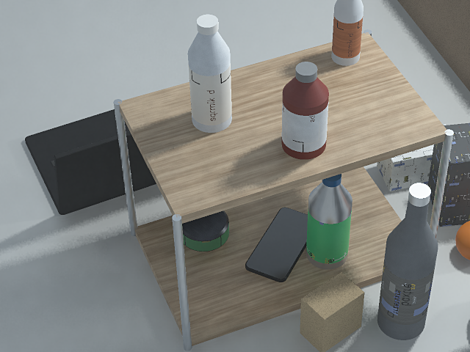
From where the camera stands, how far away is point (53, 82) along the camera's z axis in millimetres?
2187

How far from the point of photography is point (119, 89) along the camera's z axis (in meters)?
2.17

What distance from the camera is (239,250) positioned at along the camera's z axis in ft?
6.07

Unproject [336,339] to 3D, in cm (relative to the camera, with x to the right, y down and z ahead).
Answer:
(15.9, 25.5, 171.9)

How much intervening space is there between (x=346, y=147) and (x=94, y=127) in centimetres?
63.7

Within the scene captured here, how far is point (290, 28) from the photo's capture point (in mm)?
2295

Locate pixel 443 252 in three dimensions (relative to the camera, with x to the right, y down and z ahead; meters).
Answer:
(0.351, 0.129, 1.857)

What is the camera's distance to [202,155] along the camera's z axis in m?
1.60

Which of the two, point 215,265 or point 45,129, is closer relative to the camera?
point 215,265

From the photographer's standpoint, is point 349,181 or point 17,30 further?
point 17,30

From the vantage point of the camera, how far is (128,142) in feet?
5.95

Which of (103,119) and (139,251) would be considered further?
(103,119)

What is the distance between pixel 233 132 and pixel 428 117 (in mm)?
292

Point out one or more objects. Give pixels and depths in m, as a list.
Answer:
- bottle (329, 224): 1.736 m
- phone (280, 246): 1.843 m

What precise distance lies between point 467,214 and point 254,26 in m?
0.67

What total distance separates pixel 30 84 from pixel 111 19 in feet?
0.83

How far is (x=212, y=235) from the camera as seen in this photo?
1828mm

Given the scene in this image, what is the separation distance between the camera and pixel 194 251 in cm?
184.9
